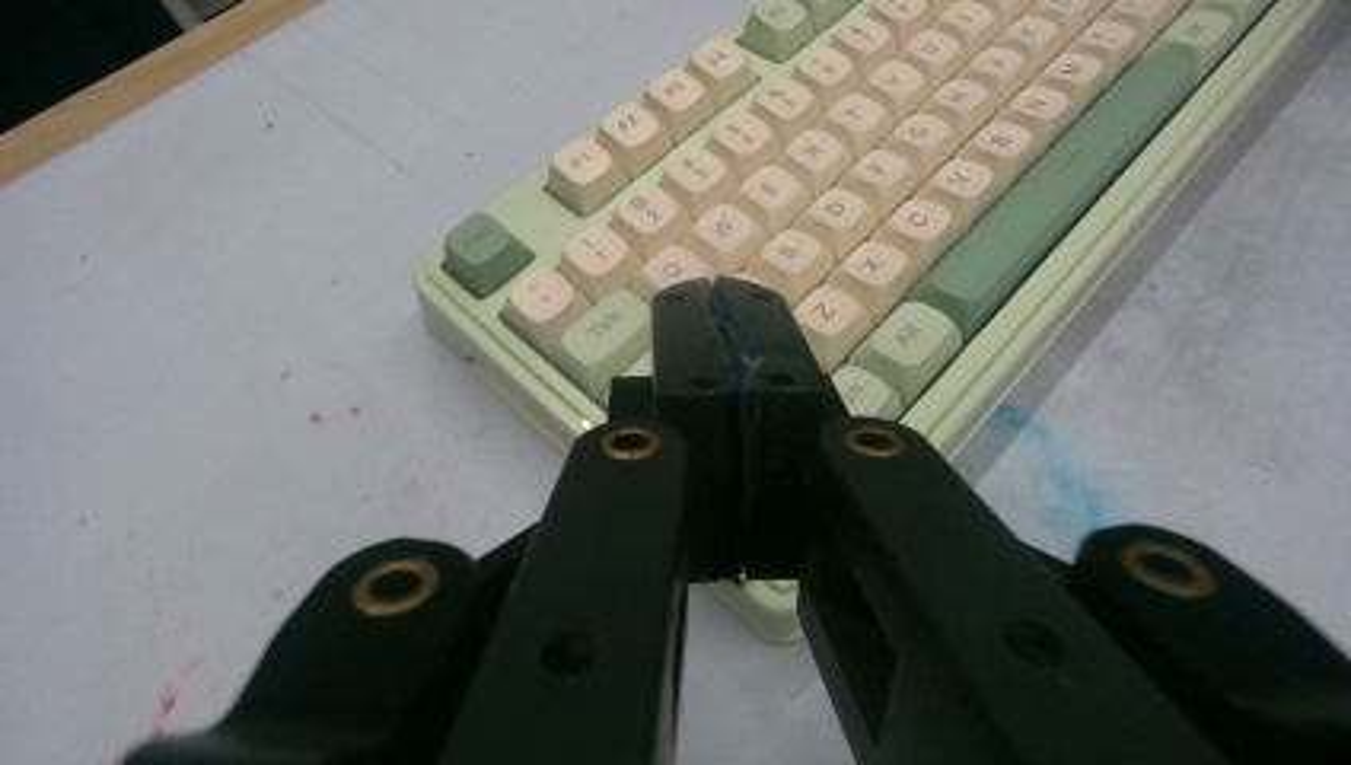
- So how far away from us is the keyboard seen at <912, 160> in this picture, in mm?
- 191 mm or so.
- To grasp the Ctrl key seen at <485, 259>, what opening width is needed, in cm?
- Looks like 2.0 cm.
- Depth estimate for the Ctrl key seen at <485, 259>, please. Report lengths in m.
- The camera is 0.182 m from the Ctrl key seen at <485, 259>.
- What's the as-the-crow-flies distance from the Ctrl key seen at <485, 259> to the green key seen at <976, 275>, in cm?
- My estimate is 12.4 cm.
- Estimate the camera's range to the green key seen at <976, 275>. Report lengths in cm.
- About 16.6 cm from the camera.
